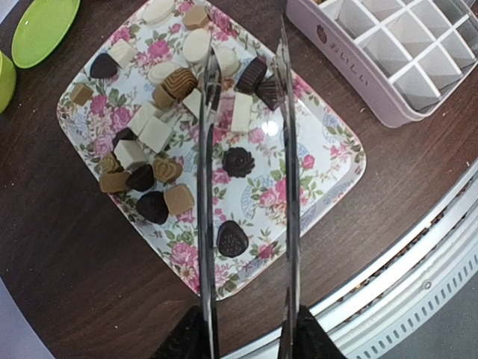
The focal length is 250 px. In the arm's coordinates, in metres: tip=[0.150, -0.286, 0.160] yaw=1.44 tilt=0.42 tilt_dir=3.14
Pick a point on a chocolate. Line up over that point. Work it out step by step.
Chocolate: at (233, 241)
Going straight down, the gripper lands at: (256, 240)
Gap right in the image ≈ -0.020 m
Gap up in the image ≈ 0.002 m
Image right, in the arm's axes = (cos(yaw), sin(yaw)) = (cos(1.44), sin(1.44)) = (0.130, 0.991)
Image up, in the arm's axes = (-sin(yaw), cos(yaw)) = (-0.991, 0.130)
Move = gap right × image right + gap up × image up = -0.020 × (0.130, 0.991) + 0.002 × (-0.991, 0.130) = (-0.005, -0.020) m
Target = tip + move = (0.150, -0.286) + (-0.005, -0.020) = (0.145, -0.306) m
Distance to move = √((-0.005)² + (-0.020)²) = 0.021 m
Lined up before the move (within 0.02 m)? 0.021 ≥ 0.02, so no
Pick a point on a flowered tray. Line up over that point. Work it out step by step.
Flowered tray: at (331, 151)
Going straight down, the gripper lands at: (256, 240)
Gap right in the image ≈ 0.072 m
Gap up in the image ≈ 0.085 m
Image right, in the arm's axes = (cos(yaw), sin(yaw)) = (cos(1.44), sin(1.44)) = (0.130, 0.991)
Image up, in the arm's axes = (-sin(yaw), cos(yaw)) = (-0.991, 0.130)
Move = gap right × image right + gap up × image up = 0.072 × (0.130, 0.991) + 0.085 × (-0.991, 0.130) = (-0.075, 0.082) m
Target = tip + move = (0.150, -0.286) + (-0.075, 0.082) = (0.075, -0.204) m
Distance to move = √((-0.075)² + 0.082²) = 0.111 m
Lined up before the move (within 0.02 m)? 0.111 ≥ 0.02, so no
